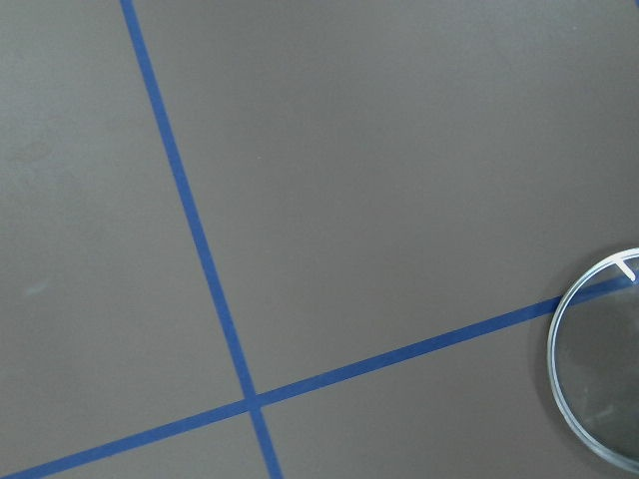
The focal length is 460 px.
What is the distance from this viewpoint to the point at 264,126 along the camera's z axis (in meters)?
0.385

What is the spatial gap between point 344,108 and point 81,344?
29.2cm

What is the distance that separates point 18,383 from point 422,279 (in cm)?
34.3

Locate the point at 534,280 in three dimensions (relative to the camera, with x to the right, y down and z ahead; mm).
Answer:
(170, 31, 365)

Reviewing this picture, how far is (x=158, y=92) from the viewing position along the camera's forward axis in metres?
0.392

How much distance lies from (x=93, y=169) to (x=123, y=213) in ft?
0.152

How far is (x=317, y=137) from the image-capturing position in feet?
1.253

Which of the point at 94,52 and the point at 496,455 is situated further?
the point at 94,52

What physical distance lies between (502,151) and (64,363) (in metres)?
0.398

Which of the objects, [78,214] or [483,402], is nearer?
[483,402]

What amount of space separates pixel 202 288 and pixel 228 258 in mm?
32

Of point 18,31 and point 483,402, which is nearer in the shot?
point 483,402

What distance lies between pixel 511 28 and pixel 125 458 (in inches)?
18.54

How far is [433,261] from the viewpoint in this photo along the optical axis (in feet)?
1.216

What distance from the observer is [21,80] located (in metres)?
0.399

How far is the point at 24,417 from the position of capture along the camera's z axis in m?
0.380

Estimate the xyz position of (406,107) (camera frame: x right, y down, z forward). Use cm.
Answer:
(7.1, -11.0, 37.9)

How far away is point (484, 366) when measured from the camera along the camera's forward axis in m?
0.363

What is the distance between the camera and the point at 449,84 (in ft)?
1.243

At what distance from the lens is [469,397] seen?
36.3 centimetres

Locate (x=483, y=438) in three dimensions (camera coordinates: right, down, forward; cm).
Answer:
(12.8, 15.4, 36.0)
